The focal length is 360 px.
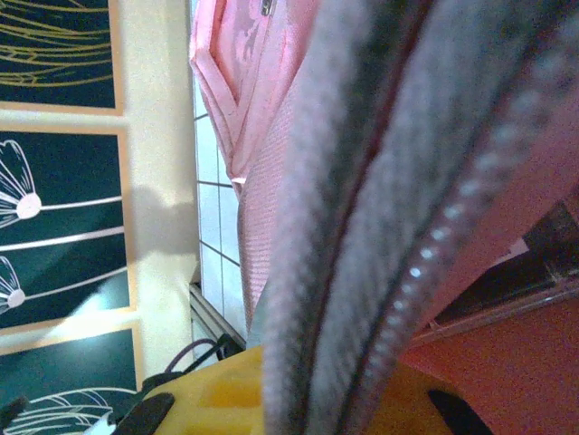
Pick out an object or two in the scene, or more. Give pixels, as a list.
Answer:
- grey zip tape (362, 227)

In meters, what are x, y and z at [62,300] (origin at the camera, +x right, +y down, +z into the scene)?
(-0.378, 0.132, 0.591)

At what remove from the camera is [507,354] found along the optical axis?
0.16 metres

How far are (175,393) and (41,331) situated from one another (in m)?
0.66

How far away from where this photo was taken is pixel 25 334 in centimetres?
57.1

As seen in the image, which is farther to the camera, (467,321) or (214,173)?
(214,173)

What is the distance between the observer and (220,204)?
502 millimetres

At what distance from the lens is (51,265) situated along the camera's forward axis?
57.7 centimetres

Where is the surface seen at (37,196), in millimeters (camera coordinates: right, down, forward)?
(-396, -39, 557)

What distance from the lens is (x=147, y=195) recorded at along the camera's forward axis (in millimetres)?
637

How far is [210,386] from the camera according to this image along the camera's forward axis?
0.07 meters

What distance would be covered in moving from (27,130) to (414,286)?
25.84 inches

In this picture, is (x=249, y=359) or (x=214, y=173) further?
(x=214, y=173)

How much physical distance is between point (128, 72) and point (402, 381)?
665 mm

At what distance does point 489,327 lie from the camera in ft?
0.56

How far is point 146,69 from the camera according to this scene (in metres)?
0.60

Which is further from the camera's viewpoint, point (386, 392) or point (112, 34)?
point (112, 34)

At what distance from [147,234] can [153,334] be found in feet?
0.64
